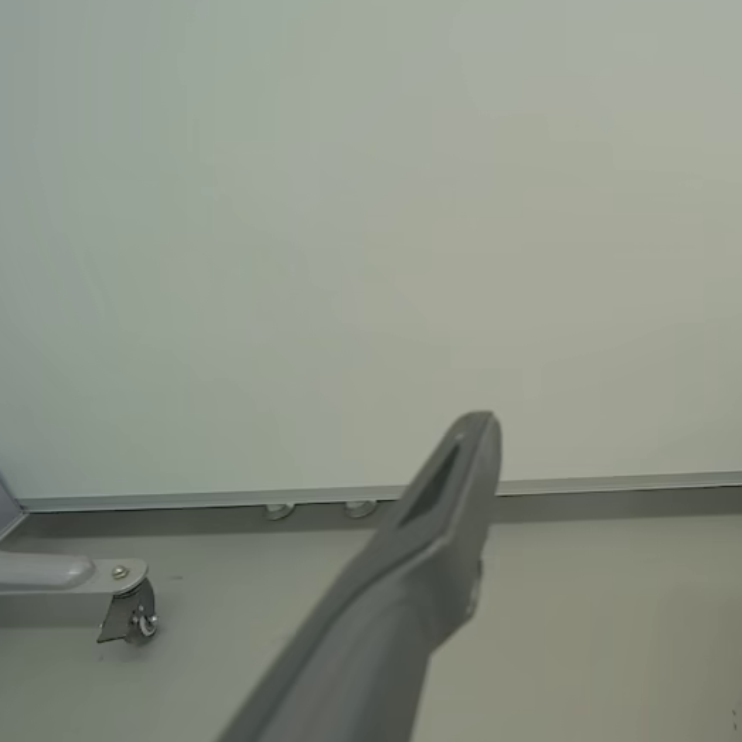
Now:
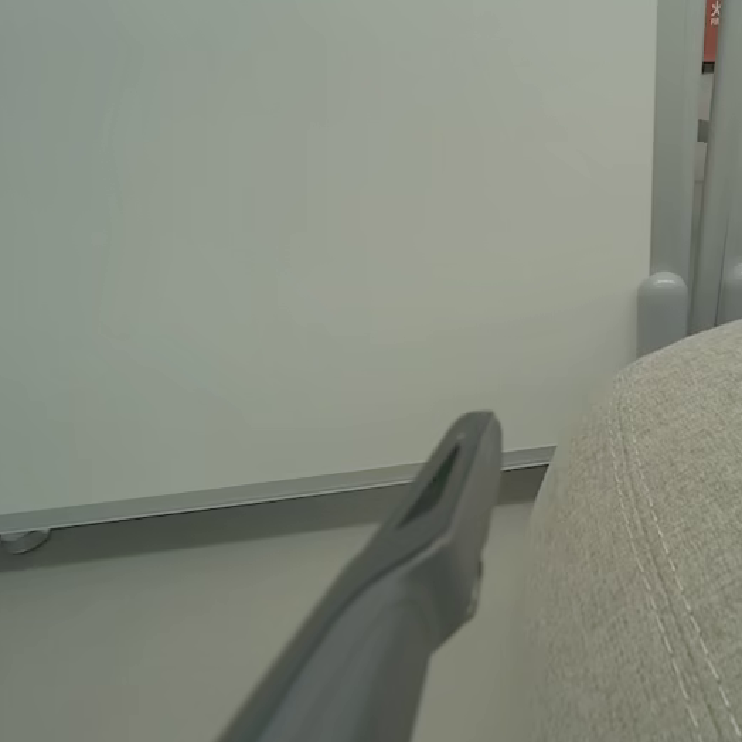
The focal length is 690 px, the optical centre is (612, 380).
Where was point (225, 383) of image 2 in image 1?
[529, 405]
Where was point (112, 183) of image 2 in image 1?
[485, 272]
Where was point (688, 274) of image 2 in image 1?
out of view
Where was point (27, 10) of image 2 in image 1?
[456, 168]
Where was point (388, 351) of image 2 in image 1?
[641, 390]
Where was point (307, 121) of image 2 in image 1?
[612, 235]
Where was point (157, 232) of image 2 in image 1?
[506, 304]
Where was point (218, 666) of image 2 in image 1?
[502, 607]
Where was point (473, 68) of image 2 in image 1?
[724, 202]
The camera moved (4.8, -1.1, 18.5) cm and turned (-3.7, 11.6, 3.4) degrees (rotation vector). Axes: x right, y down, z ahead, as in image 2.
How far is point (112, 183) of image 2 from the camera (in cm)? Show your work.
In image 1: (485, 272)
Lens distortion: too large to triangulate
Estimated depth ≈ 38.6 cm
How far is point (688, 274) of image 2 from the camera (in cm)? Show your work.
In image 1: out of view, so can't triangulate
Estimated depth ≈ 48.5 cm
